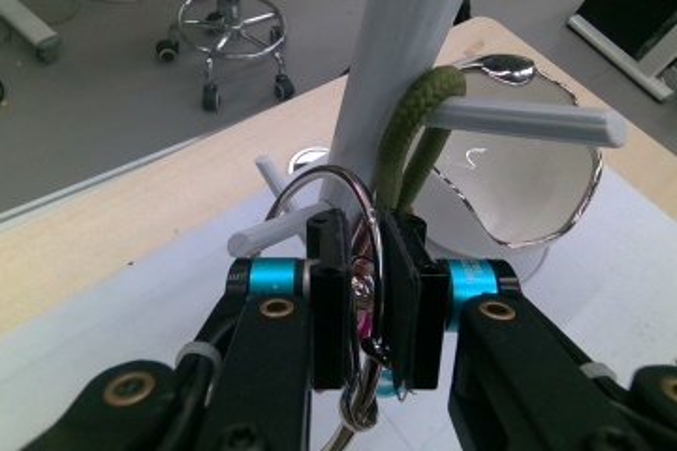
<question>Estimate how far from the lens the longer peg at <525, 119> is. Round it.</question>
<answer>approximately 9 centimetres</answer>
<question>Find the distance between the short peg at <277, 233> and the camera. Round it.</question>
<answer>approximately 10 centimetres</answer>
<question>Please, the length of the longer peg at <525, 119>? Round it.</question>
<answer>approximately 4 centimetres</answer>
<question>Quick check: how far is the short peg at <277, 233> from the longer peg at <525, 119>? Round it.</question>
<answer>approximately 6 centimetres</answer>
